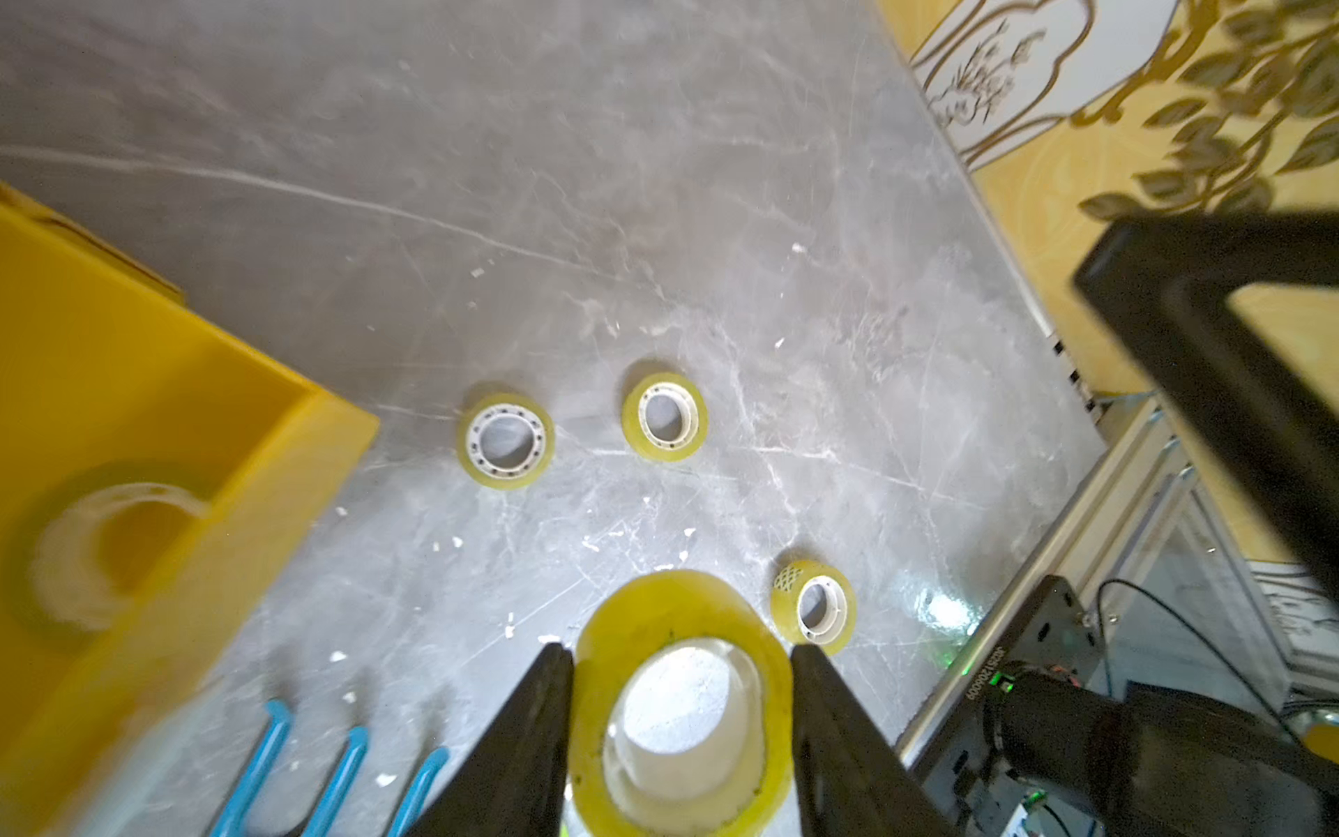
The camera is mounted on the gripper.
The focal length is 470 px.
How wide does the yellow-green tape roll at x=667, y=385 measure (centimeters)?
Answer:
4.9 centimeters
